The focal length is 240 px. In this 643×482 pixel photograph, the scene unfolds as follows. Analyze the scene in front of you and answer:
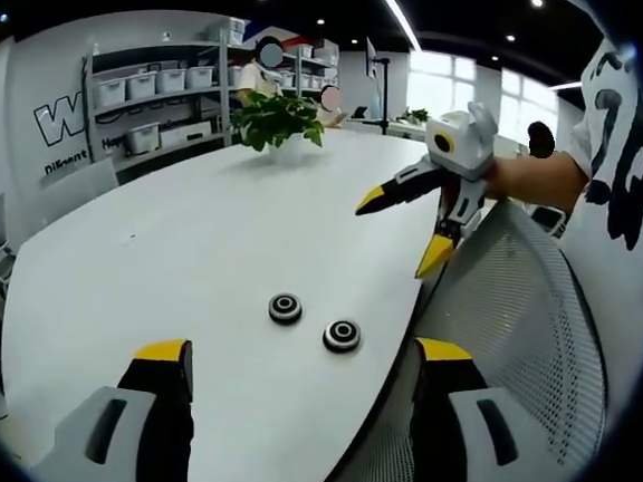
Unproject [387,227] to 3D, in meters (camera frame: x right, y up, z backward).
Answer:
(0.143, 0.030, -0.498)

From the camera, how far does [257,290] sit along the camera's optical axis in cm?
33.4

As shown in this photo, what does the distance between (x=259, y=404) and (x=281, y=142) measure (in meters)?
0.832

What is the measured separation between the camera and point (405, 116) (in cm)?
368.8

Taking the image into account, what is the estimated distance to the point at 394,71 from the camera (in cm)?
413.3

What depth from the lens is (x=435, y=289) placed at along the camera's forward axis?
1.105 feet

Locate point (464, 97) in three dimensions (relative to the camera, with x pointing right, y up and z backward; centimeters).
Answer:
(308.5, 300.1, -366.0)

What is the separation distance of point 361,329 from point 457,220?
0.174 meters

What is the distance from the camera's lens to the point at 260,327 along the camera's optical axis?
11.01 inches

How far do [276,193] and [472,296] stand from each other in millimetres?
543

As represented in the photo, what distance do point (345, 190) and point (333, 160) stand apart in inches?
13.70

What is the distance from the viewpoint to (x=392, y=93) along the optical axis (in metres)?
4.405

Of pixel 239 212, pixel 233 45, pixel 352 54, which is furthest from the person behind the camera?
pixel 352 54

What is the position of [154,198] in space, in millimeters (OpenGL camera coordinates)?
(-545, 139, -628)

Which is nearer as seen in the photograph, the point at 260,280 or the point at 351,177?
the point at 260,280

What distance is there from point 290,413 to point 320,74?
487.5 cm

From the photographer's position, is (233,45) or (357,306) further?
(233,45)

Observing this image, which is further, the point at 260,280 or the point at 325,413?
the point at 260,280

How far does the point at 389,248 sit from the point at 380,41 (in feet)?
18.828

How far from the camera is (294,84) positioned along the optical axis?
2.943 meters

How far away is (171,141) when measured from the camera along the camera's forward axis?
6.376ft

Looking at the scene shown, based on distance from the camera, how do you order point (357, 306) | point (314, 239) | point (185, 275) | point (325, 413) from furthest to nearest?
1. point (314, 239)
2. point (185, 275)
3. point (357, 306)
4. point (325, 413)

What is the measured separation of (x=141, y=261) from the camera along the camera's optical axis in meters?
0.367
